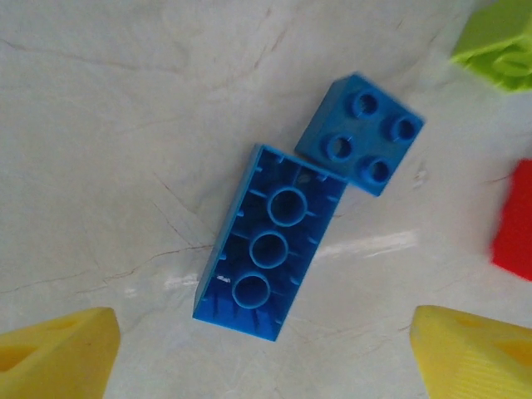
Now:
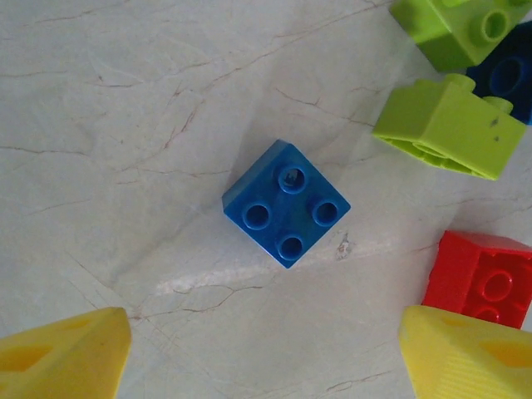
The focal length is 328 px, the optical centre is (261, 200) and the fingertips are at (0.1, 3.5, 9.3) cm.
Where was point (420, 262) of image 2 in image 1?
[493, 195]
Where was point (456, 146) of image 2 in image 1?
out of view
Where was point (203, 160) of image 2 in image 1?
[290, 79]
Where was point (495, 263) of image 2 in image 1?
out of view
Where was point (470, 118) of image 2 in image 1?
out of view
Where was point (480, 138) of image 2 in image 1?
out of view
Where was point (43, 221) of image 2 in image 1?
[134, 140]
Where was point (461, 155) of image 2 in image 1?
out of view
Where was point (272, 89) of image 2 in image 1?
[360, 9]
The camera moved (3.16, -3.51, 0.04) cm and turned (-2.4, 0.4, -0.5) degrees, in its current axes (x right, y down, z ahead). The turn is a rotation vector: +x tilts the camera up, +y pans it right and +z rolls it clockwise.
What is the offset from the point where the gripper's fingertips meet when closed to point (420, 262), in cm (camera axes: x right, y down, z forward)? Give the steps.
Match in image 1: (493, 195)
Lens distortion: small
Without the rotation = (493, 195) rotated by (2.4, -0.4, 0.5) degrees = (490, 183)
Parallax in y = 183 - 262 = -79 px
Pixels from centre = 183 - 200 = -17 px
Depth = (focal length · move down - pixels from centre · move ahead) / parallax = (328 · (-3.51) - (-17) · 0.04) / (-79) = (-1151.28 - (-0.68)) / (-79) = -1150.6 / (-79) = 14.6 cm
Right of the camera = (x - centre x) · depth / focal length = (420 - 261) · 14.6 / 328 = 7.1 cm
Down from the camera = (y - centre y) · depth / focal length = (262 - 200) · 14.6 / 328 = 2.8 cm
From the fingertips = (right, down, depth) - fingertips = (7.1, 2.8, 14.6) - (0.1, 3.5, 9.3) = (7.0, -0.7, 5.3) cm
Between the fingers? no
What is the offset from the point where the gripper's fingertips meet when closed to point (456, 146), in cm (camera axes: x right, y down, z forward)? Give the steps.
Match in image 1: out of view, so can't triangulate
Depth by eye ≈ 9.8 cm
Right of the camera = (x - centre x) · depth / focal length = (456 - 261) · 9.8 / 328 = 5.8 cm
Down from the camera = (y - centre y) · depth / focal length = (146 - 200) · 9.8 / 328 = -1.6 cm
From the fingertips = (right, down, depth) - fingertips = (5.8, -1.6, 9.8) - (0.1, 3.5, 9.3) = (5.7, -5.1, 0.5) cm
Between the fingers? no
